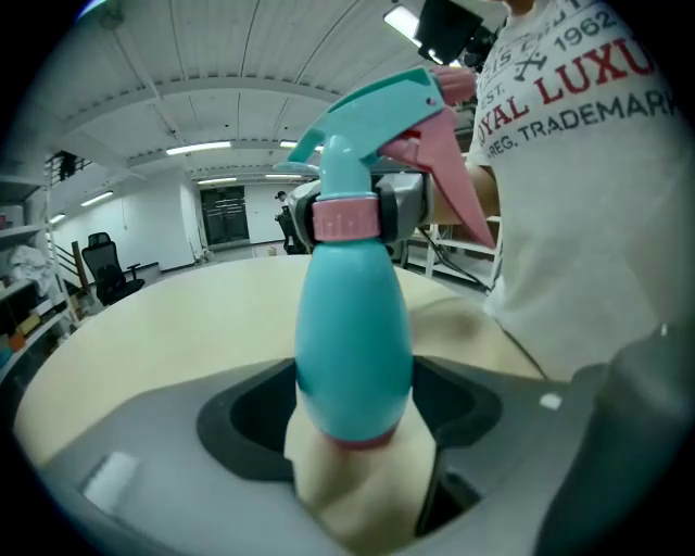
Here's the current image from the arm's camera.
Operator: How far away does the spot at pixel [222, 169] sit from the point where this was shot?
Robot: Around 3.83m
